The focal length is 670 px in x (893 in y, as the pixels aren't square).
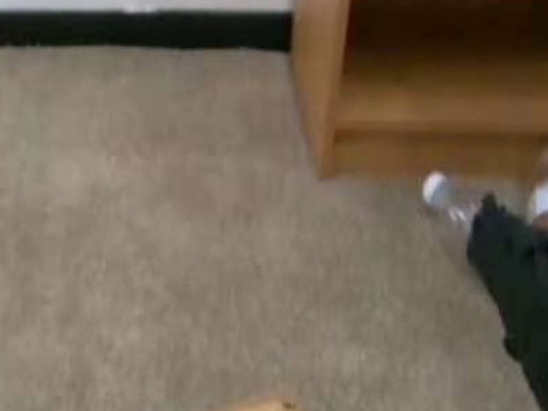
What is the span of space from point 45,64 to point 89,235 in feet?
1.297

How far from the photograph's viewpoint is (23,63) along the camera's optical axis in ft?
3.586

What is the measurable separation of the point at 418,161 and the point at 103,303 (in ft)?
1.512

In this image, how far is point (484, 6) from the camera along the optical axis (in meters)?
1.186

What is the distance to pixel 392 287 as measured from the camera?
2.636ft

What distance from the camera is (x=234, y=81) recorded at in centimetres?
110.5

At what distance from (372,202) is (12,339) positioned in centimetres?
48.1

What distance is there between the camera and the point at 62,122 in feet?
3.205

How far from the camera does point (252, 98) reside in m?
1.076

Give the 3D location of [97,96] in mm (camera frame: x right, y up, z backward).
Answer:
(-286, 134, -1042)

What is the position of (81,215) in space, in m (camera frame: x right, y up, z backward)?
(-0.251, -0.009, -0.831)

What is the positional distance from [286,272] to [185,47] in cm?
49.3

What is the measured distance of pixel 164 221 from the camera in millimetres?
841

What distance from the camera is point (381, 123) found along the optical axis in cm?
92.3

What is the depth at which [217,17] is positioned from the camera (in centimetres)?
116.3

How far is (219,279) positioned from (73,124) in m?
0.345

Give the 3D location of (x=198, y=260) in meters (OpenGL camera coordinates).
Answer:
(-0.094, -0.049, -0.800)

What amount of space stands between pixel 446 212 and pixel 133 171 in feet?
1.330
